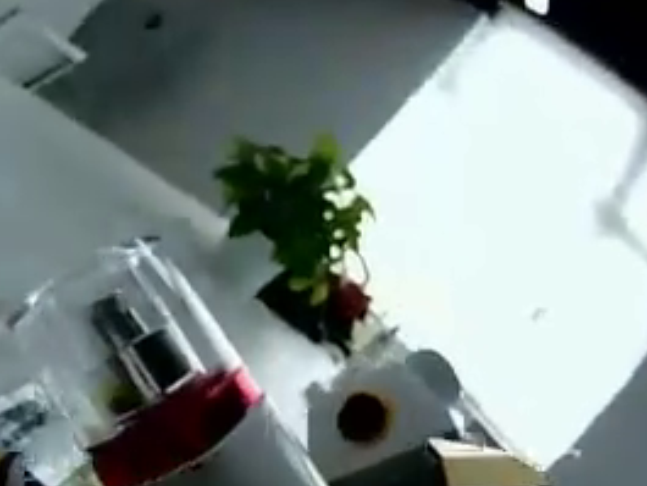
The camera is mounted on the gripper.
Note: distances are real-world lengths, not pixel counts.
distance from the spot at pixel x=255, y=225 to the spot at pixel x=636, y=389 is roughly 211.0 cm
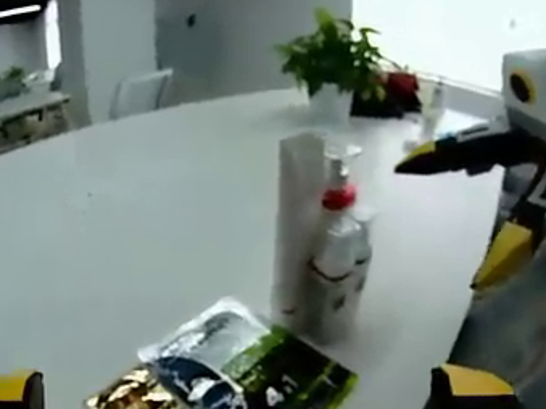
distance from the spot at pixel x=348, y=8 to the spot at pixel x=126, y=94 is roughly 180.3 cm
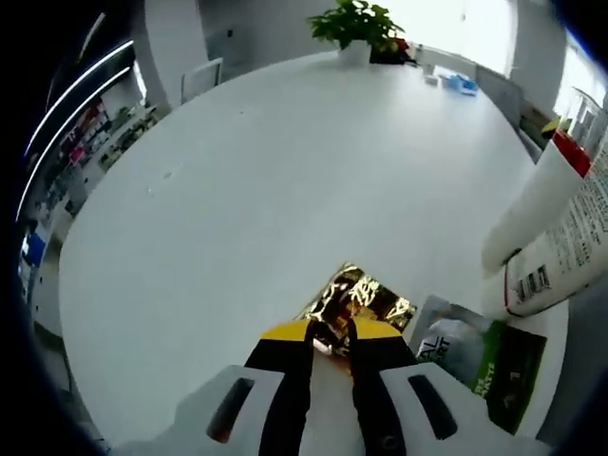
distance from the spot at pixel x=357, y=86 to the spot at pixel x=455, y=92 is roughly 39.5 cm
